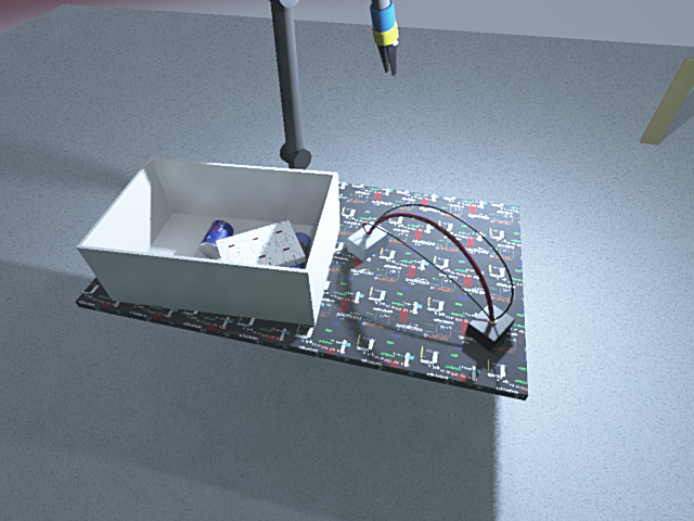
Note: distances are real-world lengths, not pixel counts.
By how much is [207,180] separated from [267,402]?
98.9 cm

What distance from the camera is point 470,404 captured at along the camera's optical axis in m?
1.808

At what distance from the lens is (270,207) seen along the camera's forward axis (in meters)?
1.404

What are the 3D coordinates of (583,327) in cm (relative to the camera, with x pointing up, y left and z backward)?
(-32.3, -114.9, -206.1)

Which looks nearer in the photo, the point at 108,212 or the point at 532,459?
the point at 108,212

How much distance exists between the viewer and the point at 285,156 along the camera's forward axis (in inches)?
53.34

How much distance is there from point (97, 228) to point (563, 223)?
2445mm

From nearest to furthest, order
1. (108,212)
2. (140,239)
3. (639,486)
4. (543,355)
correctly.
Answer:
1. (108,212)
2. (140,239)
3. (639,486)
4. (543,355)

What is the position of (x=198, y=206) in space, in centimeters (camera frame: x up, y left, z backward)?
(18.3, 50.6, -145.2)

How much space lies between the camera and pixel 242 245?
1242mm

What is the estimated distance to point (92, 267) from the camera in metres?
1.126

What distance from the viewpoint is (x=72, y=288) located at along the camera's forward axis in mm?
2284

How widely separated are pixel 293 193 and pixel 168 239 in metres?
0.445

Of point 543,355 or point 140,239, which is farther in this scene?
point 543,355

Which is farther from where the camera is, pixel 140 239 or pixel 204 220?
pixel 204 220

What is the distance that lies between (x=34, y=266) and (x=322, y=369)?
1779 mm

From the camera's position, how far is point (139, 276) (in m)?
1.121

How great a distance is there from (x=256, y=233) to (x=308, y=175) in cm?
23.5

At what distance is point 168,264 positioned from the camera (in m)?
1.063

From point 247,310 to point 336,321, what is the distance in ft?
0.803

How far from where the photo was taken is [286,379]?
6.237 ft

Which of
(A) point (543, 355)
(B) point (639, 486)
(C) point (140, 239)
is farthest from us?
(A) point (543, 355)

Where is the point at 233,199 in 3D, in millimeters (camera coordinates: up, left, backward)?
(202, 373, -1401)
